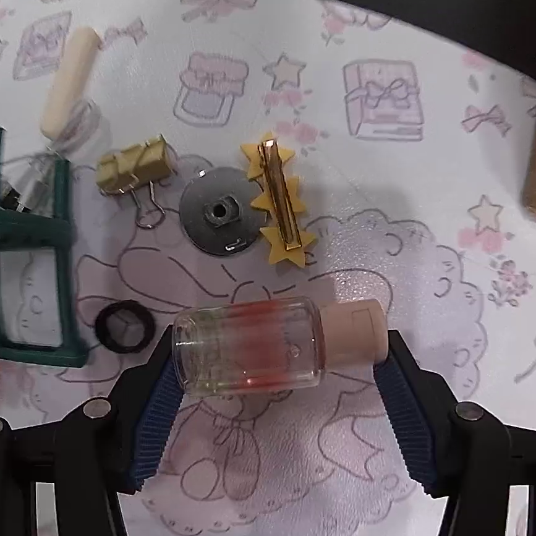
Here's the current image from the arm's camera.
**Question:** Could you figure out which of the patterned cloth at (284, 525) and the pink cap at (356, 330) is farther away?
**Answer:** The patterned cloth

